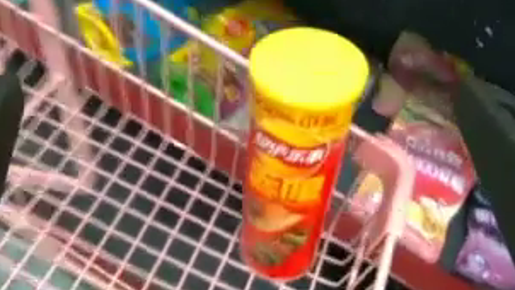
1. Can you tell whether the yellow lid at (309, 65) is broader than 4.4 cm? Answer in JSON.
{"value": true}
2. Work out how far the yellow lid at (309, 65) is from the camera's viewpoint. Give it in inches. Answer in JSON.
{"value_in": 13.0}
